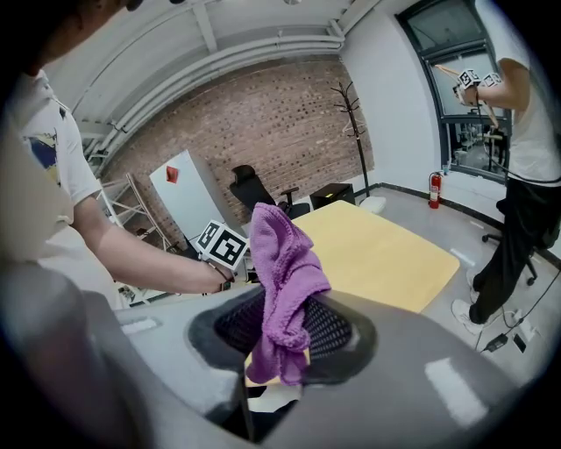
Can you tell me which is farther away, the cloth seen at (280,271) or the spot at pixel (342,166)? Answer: That would be the spot at pixel (342,166).
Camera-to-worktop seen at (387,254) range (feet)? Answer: Close to 1.0 feet.
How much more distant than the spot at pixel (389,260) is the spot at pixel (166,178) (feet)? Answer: My estimate is 2.5 feet.
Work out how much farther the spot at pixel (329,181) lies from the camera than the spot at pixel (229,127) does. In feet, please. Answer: Looks like 1.9 feet.
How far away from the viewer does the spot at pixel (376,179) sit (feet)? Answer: Estimated at 7.2 feet.
